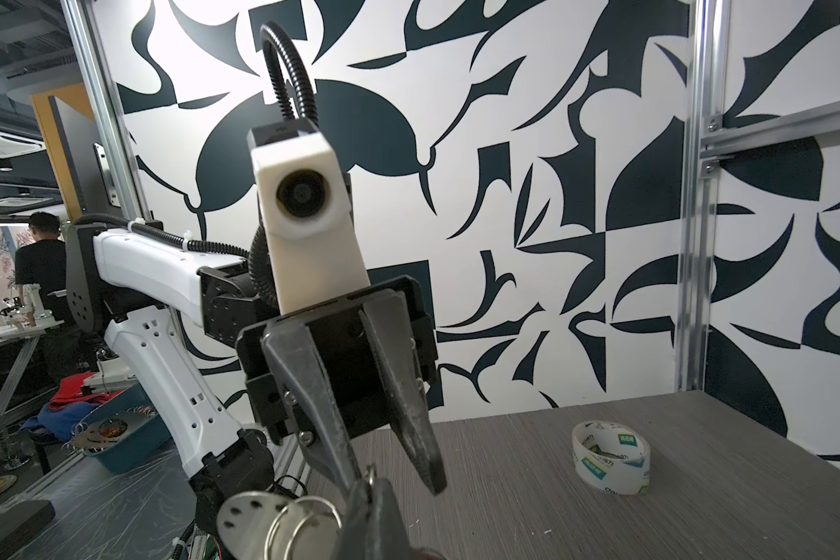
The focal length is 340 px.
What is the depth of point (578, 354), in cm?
68.0
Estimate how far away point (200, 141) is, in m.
0.64
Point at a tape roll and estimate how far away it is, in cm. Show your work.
Pixel: (618, 447)
Endpoints: (610, 423), (610, 493)
Size in the image = 493 - 423 = 70 px
Real size ≈ 9.6 cm
Distance from the camera = focal length × real size / size in the image = 340 × 9.6 / 70 = 46.6 cm
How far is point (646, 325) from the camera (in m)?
0.66
